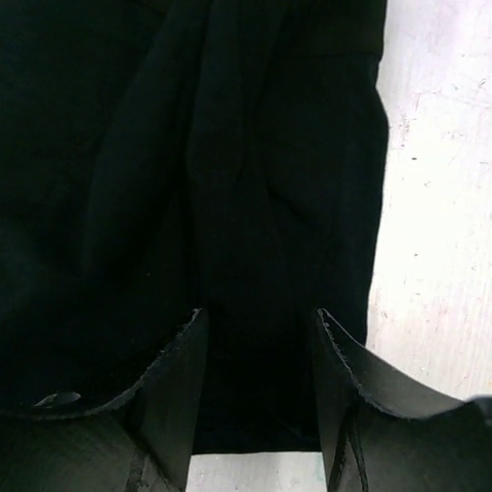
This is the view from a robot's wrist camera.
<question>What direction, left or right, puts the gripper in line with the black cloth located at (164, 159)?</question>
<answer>left</answer>
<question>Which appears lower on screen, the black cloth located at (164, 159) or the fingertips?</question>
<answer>the fingertips</answer>
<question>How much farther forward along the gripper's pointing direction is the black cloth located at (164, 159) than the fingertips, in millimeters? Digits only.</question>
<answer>48</answer>
